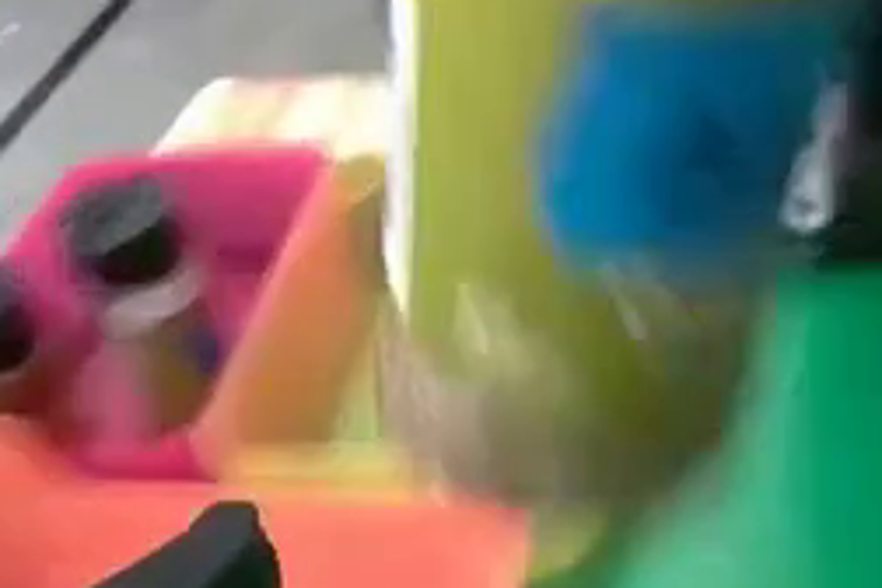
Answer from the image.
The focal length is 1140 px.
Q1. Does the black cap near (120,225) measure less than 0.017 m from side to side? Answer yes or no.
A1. no

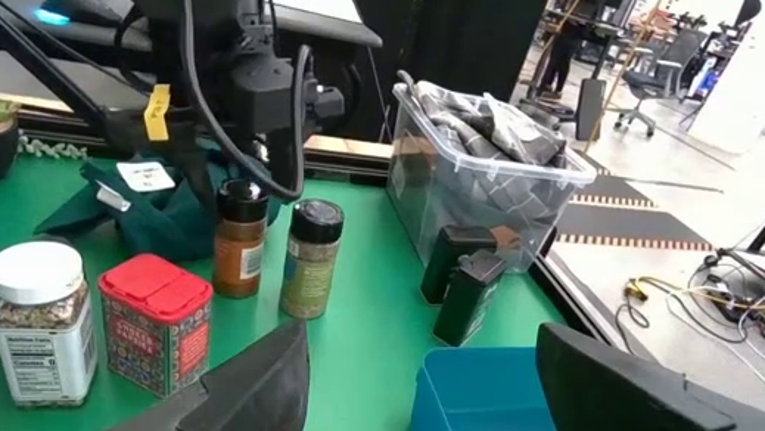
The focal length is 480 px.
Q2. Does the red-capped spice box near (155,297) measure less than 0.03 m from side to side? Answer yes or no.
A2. no

